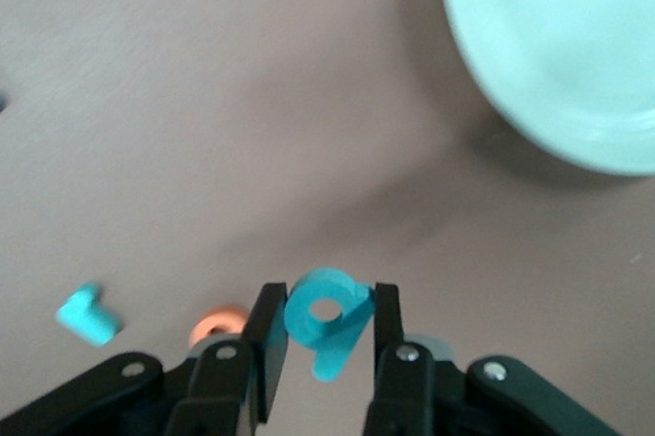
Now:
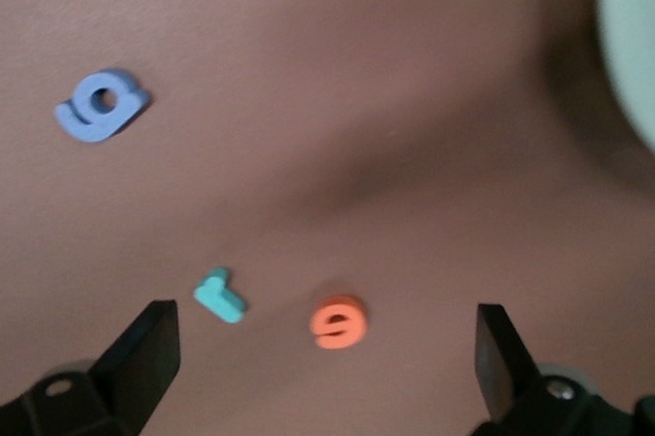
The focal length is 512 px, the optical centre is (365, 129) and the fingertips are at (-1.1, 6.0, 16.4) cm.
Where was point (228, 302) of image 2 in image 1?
[97, 318]
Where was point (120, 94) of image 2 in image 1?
out of view
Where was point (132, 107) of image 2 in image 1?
out of view
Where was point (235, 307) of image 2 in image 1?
[105, 323]
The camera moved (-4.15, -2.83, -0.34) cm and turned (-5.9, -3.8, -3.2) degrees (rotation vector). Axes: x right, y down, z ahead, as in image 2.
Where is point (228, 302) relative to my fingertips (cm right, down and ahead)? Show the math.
Match in image 1: (97, 318)
Lens distortion: small
With the camera's turn undone = (97, 318) rotated by (5.9, 3.8, 3.2) degrees = (138, 242)
Shift in x = 138 − 228 = -90 px
Pixels from centre = 138 − 365 = -227 px
Depth = (focal length × move right − pixels from centre × move ahead) / shift = (512 × (-4.15) − (-227) × (-0.34)) / (-90) = (-2124.8 − 77.18) / (-90) = -2201.98 / (-90) = 24.5 cm
Right of the camera = (x − centre x) × depth / focal length = (228 − 365) × 24.5 / 512 = -6.6 cm
Down from the camera = (y − centre y) × depth / focal length = (302 − 129) × 24.5 / 512 = 8.3 cm
From the fingertips = (right, down, depth) − fingertips = (-6.6, 8.3, 24.5) − (-1.1, 6.0, 16.4) = (-5.5, 2.3, 8.1) cm
Would closing now pinch that exact spot? no
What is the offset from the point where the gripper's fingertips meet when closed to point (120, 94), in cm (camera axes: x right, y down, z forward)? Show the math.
Match in image 1: out of view, so can't triangulate
Depth by eye ≈ 20.9 cm
Right of the camera = (x − centre x) × depth / focal length = (120 − 365) × 20.9 / 512 = -10.0 cm
Down from the camera = (y − centre y) × depth / focal length = (94 − 129) × 20.9 / 512 = -1.4 cm
From the fingertips = (right, down, depth) − fingertips = (-10.0, -1.4, 20.9) − (-1.1, 6.0, 16.4) = (-8.9, -7.4, 4.5) cm
Would closing now pinch that exact spot? no
